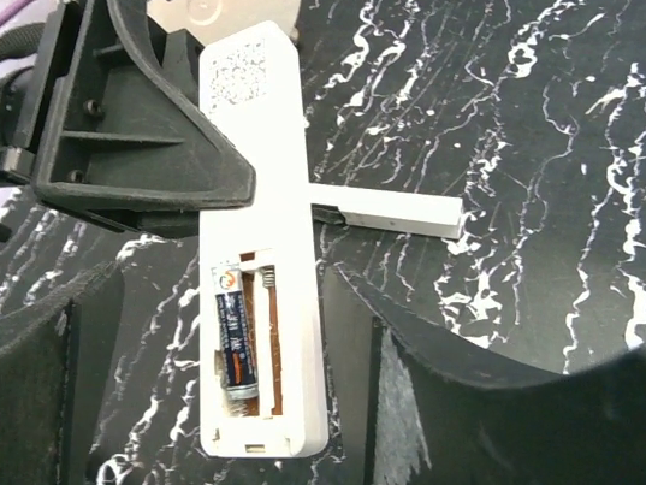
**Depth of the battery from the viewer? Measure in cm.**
16.2 centimetres

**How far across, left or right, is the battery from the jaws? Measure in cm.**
right: 0.4 centimetres

